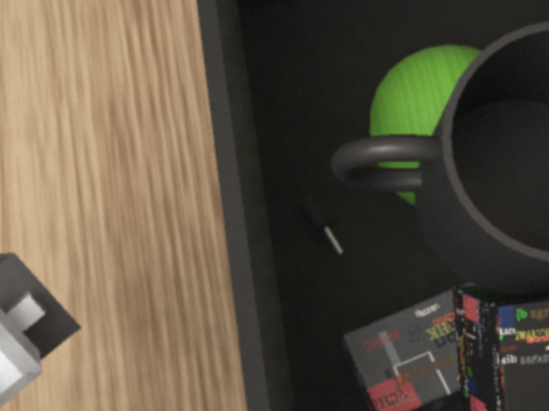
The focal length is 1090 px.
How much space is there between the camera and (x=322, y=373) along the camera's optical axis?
552 millimetres

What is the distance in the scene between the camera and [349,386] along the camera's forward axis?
1.797 feet

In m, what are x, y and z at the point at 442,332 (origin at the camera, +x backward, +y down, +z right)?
(-0.517, 0.060, 0.079)

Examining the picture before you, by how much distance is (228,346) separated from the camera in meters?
0.566

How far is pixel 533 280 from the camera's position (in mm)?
412

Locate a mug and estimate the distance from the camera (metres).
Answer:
(542, 158), 0.461 metres

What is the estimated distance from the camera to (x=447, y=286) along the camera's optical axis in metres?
0.564

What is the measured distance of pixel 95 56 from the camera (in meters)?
0.649

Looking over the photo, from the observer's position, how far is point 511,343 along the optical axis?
431 mm

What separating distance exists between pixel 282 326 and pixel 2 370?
0.244m

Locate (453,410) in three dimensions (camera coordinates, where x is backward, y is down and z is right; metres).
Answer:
(-0.538, 0.101, 0.089)

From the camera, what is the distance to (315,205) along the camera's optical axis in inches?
22.82
